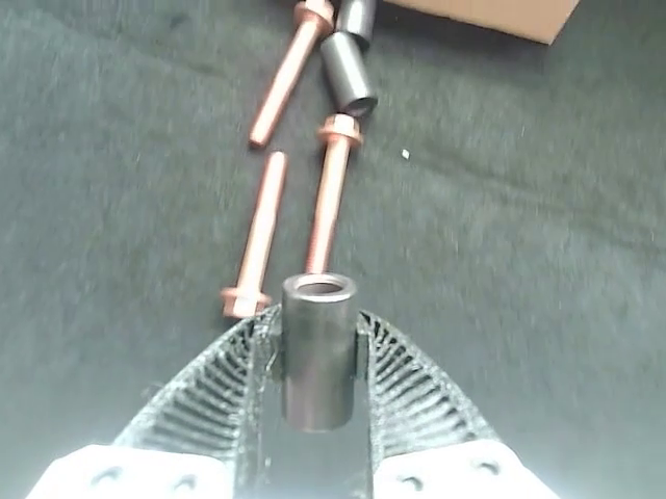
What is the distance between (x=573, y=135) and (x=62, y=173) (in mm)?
241

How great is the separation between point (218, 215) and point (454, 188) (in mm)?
109

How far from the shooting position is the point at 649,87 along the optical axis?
229 millimetres

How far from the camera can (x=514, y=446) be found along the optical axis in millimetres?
189

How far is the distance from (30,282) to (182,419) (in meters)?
0.162

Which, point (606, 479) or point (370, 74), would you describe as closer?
point (606, 479)

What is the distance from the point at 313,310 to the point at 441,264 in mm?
111

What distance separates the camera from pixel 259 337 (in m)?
0.115

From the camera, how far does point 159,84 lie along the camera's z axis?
0.233 m

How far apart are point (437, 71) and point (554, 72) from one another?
2.23 inches

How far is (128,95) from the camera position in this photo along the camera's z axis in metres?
0.232

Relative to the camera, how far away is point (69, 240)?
215 mm

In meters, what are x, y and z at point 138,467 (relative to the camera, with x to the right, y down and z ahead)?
(-0.030, 0.035, 0.074)

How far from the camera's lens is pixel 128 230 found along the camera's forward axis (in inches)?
8.49

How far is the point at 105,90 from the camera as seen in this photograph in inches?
9.17

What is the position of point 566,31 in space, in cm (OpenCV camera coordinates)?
(11.9, -10.6, 23.8)

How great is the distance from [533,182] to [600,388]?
9.2 cm

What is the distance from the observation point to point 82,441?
193mm

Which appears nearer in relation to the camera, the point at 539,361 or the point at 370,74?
the point at 539,361

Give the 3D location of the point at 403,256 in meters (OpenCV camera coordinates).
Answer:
(0.033, 0.006, 0.211)
